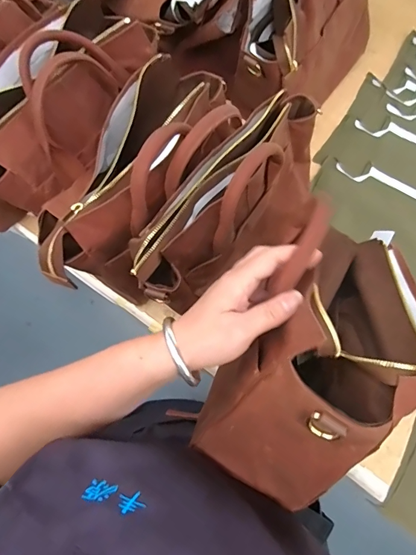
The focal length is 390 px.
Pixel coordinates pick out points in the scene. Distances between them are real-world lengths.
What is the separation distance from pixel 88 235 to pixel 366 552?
521mm

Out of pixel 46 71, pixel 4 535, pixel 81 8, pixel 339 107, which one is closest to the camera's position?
pixel 4 535

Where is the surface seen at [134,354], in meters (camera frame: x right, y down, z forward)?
(-0.054, 0.059, 0.302)

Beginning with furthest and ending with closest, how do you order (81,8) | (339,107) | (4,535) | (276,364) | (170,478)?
(339,107) > (81,8) > (276,364) > (170,478) > (4,535)

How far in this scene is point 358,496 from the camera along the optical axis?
0.526 meters

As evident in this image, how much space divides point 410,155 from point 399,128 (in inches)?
1.97

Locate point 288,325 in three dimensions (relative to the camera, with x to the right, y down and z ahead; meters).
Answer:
(0.064, 0.037, 0.298)

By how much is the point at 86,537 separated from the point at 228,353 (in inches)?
5.37

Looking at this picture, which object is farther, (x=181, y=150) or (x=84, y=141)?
(x=84, y=141)

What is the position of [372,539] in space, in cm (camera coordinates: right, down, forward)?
(21.6, 34.2, 48.8)

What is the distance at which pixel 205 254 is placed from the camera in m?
0.446

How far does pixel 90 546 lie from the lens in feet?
0.688

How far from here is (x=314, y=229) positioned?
1.006ft

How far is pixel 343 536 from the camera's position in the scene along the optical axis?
50.9 centimetres

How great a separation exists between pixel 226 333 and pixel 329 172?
435mm

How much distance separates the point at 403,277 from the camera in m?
0.390

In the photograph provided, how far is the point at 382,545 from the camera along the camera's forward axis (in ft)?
1.571

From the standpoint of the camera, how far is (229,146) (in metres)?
0.411

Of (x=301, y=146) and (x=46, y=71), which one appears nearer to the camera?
(x=46, y=71)

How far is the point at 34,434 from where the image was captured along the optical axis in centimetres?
29.4

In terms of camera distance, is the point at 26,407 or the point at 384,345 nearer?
the point at 26,407

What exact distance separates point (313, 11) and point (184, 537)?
559 millimetres

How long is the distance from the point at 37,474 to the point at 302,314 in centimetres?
20.1
